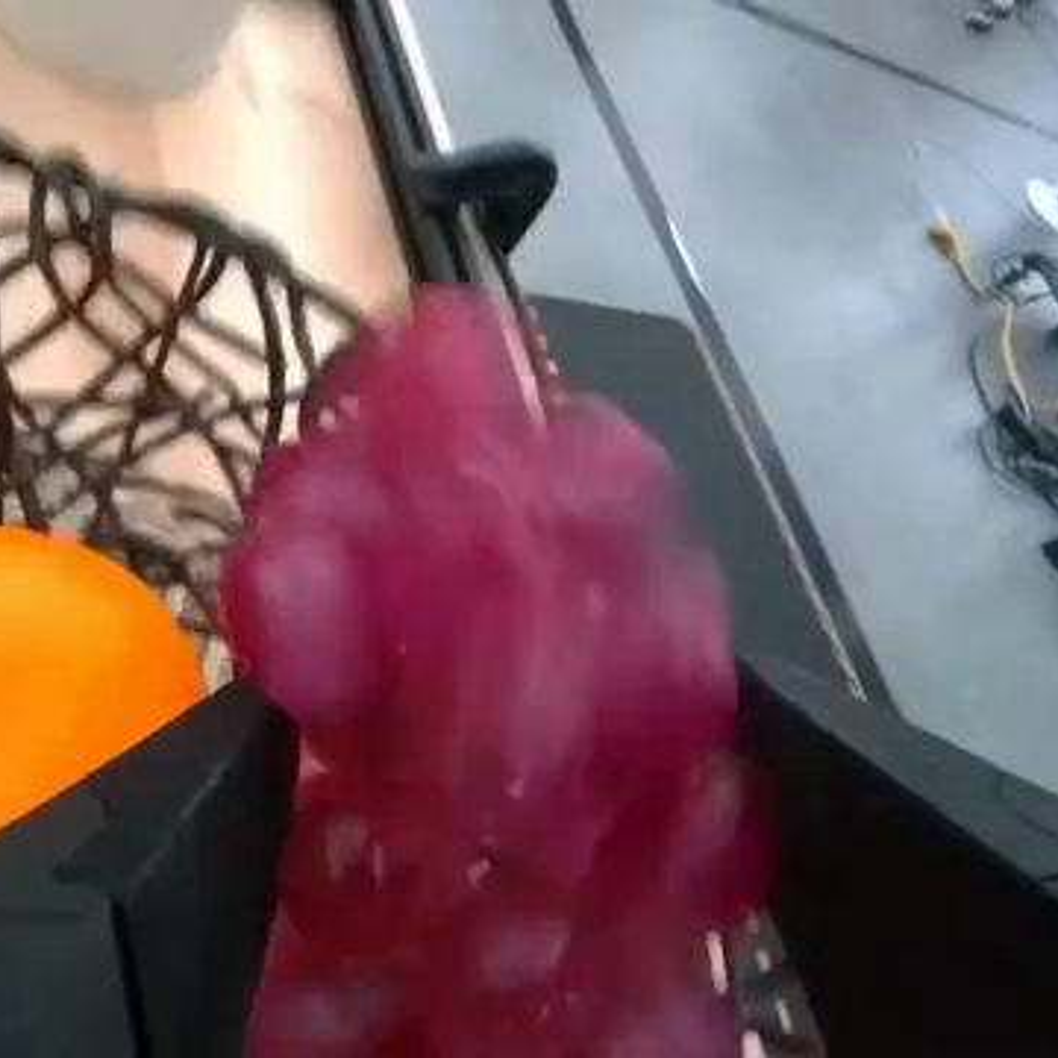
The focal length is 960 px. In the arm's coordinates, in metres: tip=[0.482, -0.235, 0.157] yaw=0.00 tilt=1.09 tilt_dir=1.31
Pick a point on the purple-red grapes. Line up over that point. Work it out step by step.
Purple-red grapes: pixel (477, 648)
Spot straight below the gripper: (505, 696)
Error right in the picture: about -0.014 m
Error up in the picture: about -0.007 m (as if seen from straight overhead; perspective puts the point's pixel above the landing spot)
Picture right, in the arm's axes = (cos(yaw), sin(yaw)) = (cos(0.00), sin(0.00)) = (1.000, 0.000)
Picture up, in the arm's axes = (-sin(yaw), cos(yaw)) = (0.000, 1.000)
Move = error right * picture right + error up * picture up = -0.014 * (1.000, 0.000) + (-0.007) * (0.000, 1.000) = (-0.014, -0.007) m
New position = tip + move = (0.482, -0.235) + (-0.014, -0.007) = (0.468, -0.242) m
Distance to move = sqrt((-0.014)^2 + (-0.007)^2) = 0.016 m
Lined up already (within 0.02 m)? 0.016 < 0.02, so yes
